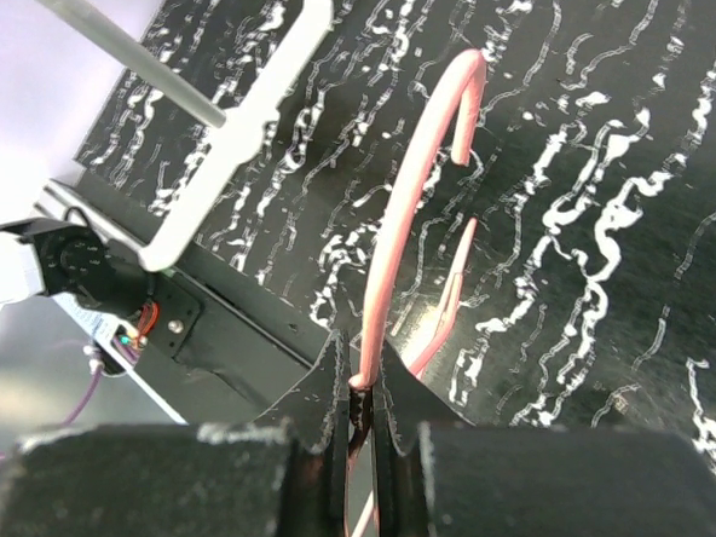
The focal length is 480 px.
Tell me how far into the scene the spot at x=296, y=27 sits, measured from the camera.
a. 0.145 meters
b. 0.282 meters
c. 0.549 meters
c. 0.549 meters
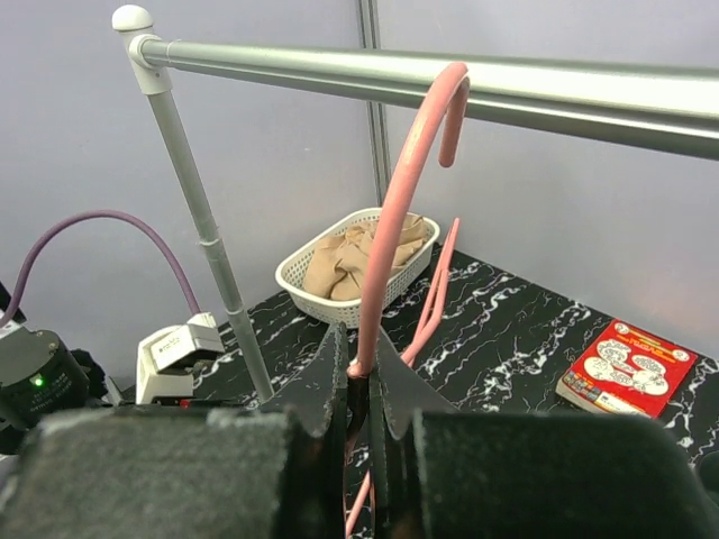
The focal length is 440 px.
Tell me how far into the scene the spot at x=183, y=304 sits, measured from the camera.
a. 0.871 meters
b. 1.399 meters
a. 0.871 meters
